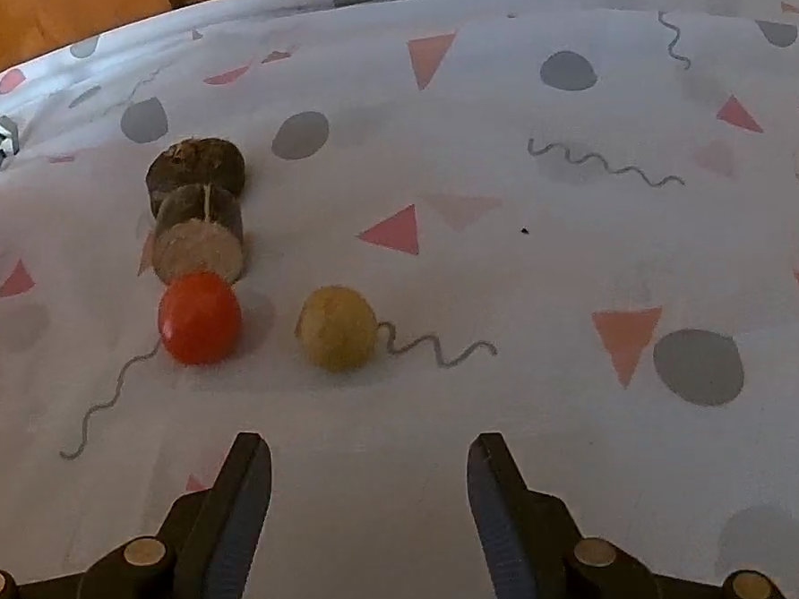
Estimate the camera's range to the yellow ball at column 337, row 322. about 15.7 cm
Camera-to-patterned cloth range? about 17.1 cm
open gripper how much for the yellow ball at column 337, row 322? about 2.3 cm
